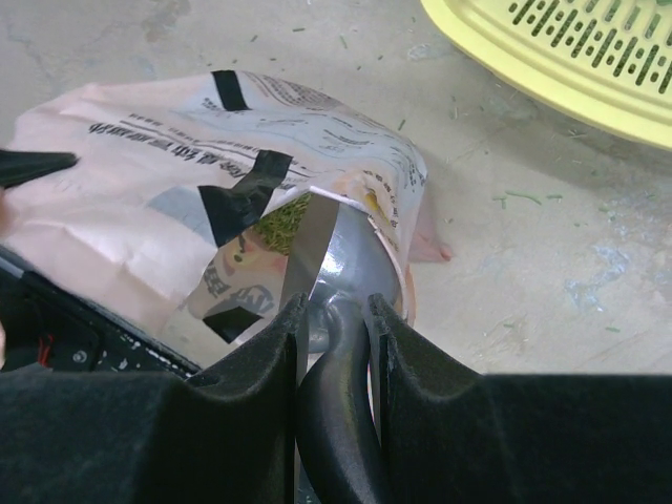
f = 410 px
the spot at x=649, y=54 depth from viewpoint:
23.7 cm
distance camera to the grey metal scoop at pixel x=352, y=268:
16.0 cm
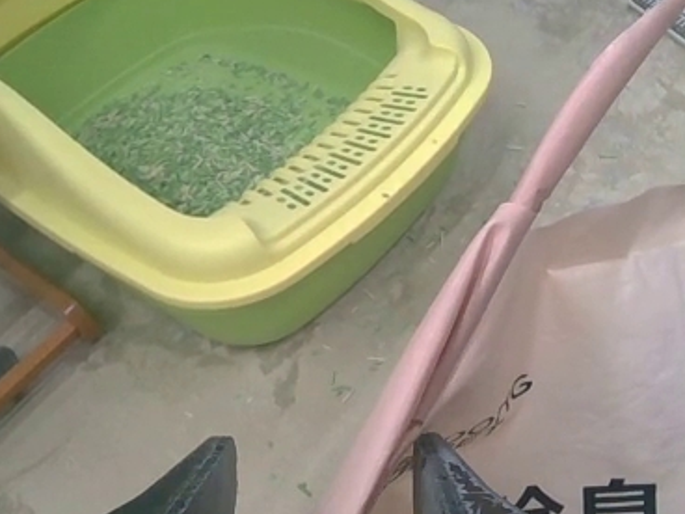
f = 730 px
the spot at x=194, y=23 depth from viewpoint:
66.3 cm
distance camera to the spot at x=181, y=513:
9.7 cm
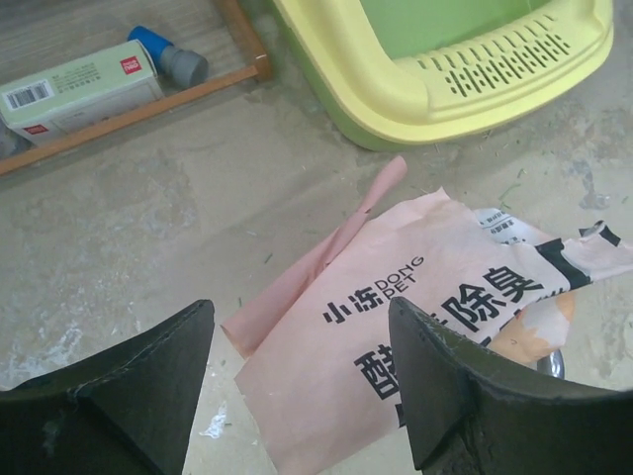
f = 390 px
the spot at x=556, y=388 depth from viewpoint:
6.5 cm
distance camera to the blue-capped bottle at pixel x=168, y=59:
32.8 cm
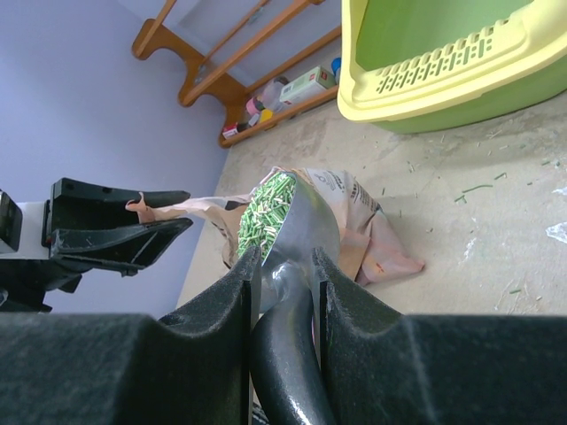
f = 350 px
the box at pixel x=429, y=81 depth from viewpoint:
33.2 cm
distance camera to the scoop at pixel x=305, y=235:
16.2 cm
